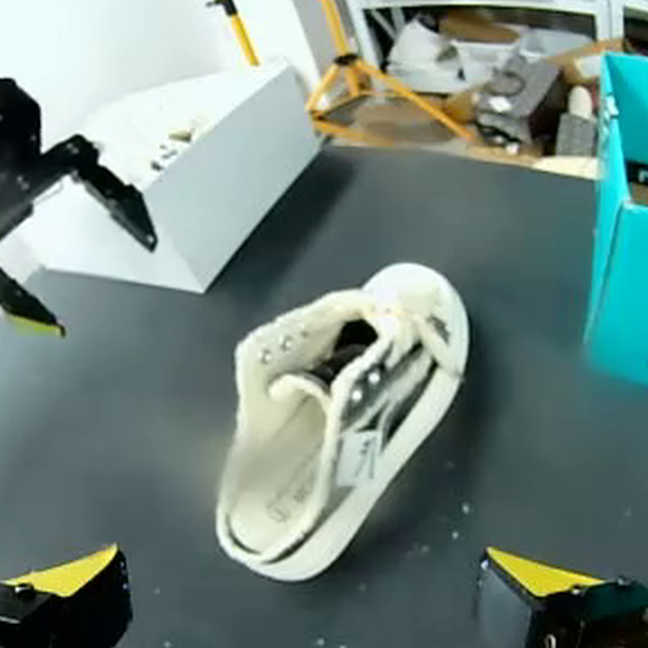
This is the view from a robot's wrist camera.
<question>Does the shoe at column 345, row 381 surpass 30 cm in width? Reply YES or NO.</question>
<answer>NO</answer>
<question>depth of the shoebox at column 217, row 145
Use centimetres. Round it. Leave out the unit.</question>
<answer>45</answer>
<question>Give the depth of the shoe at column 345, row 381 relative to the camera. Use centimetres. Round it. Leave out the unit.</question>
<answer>26</answer>
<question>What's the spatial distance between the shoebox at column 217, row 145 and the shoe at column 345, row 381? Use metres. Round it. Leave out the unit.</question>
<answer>0.34</answer>
